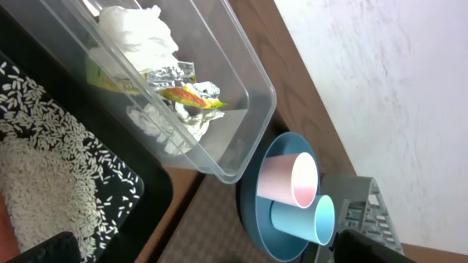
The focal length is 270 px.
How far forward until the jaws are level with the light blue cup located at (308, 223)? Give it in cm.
23.8 cm
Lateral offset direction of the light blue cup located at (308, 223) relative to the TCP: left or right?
right
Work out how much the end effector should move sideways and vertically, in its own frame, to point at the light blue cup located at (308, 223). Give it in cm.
15.3 cm to the right, 20.0 cm down
